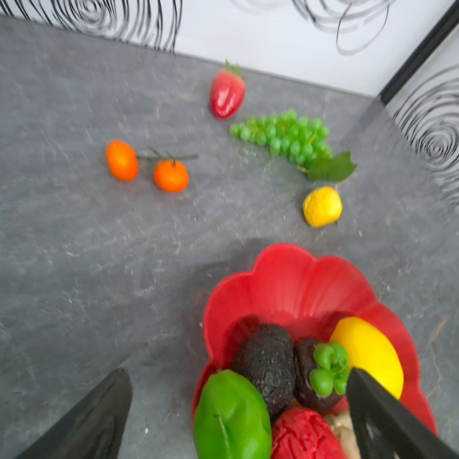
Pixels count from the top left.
> If this picture were rotated 90 degrees counterclockwise, which of the dark avocado located at [264, 356] or the lemon located at [323, 203] would be further left?
the lemon
> Scanning the photo from top to bottom, do you reach the dark avocado located at [264, 356] after the lemon located at [323, 203]?
yes
> Splitting the image down the middle, would the left piece hold less or more of the bowl located at [300, 290] than the right piece?
less
> In the picture, is moving to the bowl located at [300, 290] from the centre a move towards or away from the left edge?
away from
